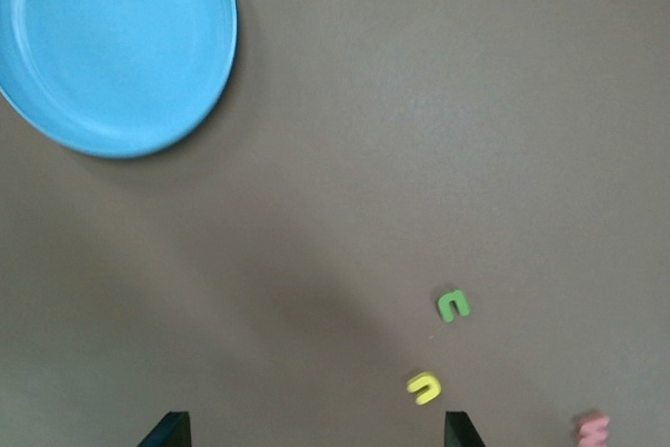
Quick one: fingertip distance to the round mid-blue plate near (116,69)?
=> About 0.321 m.
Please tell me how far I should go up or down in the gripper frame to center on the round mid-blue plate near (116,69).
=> Up: 0.194 m.
